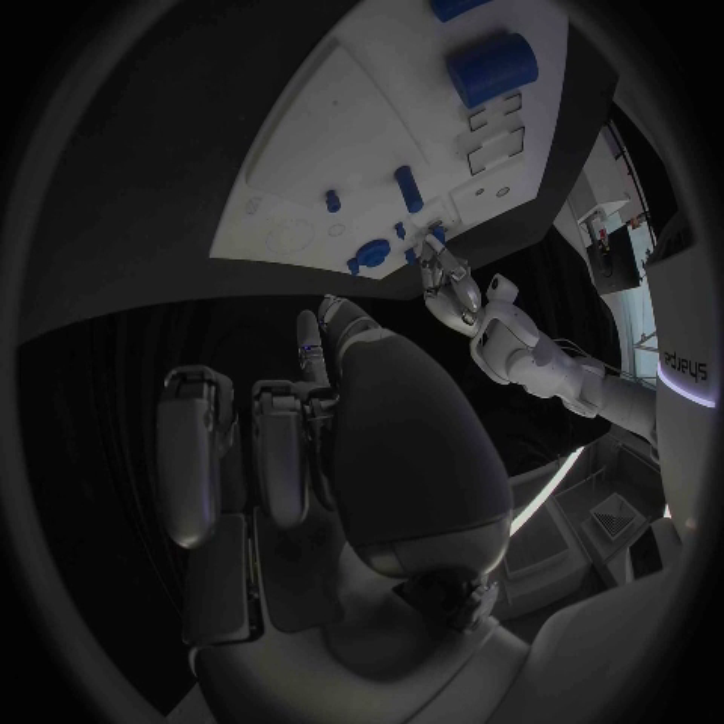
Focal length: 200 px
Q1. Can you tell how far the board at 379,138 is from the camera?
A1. roughly 0.125 m

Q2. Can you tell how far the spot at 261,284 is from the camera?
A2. roughly 0.318 m

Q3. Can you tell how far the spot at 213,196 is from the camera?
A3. roughly 0.135 m

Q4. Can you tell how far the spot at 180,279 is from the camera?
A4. roughly 0.203 m

